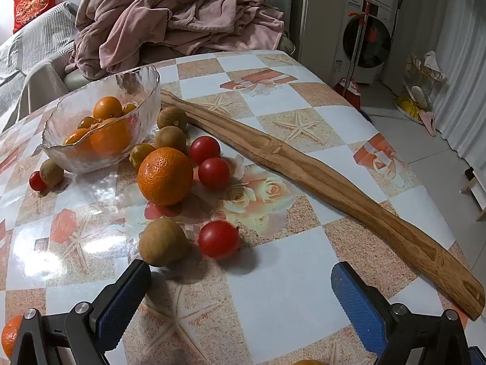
**Question:** how wide is the red cherry tomato at (219, 239), more than 5 cm? Answer yes or no.
**Answer:** no

**Question:** Compare the depth of the long wooden stick at (268, 151) and the red cherry tomato at (219, 239). Which is farther?
**Answer:** the long wooden stick

**Question:** Report the depth value at the small brown round fruit at (174, 116). (in centimetres)
**Answer:** approximately 16.8 cm

